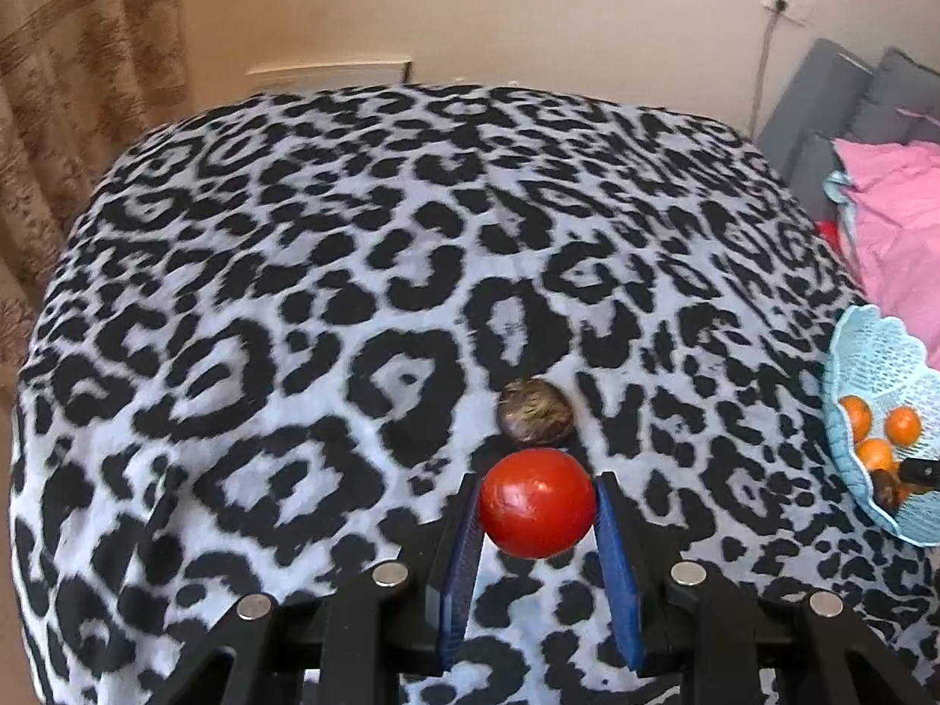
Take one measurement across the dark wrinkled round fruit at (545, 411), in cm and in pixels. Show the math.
Actual size ≈ 4.2 cm
Edge pixels: (496, 415), (573, 410)
Size in the image = √((573 − 496)² + (415 − 410)²) = 77 px
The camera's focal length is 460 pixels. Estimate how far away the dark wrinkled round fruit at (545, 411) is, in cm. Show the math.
Depth = focal length × actual size ÷ size in the image = 460 × 4.2 ÷ 77 = 25.1 cm
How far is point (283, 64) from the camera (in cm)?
80.6
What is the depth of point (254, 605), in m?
0.064
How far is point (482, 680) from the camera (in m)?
0.187
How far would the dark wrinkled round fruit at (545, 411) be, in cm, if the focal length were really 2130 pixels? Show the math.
Depth = focal length × actual size ÷ size in the image = 2130 × 4.2 ÷ 77 = 116.2 cm
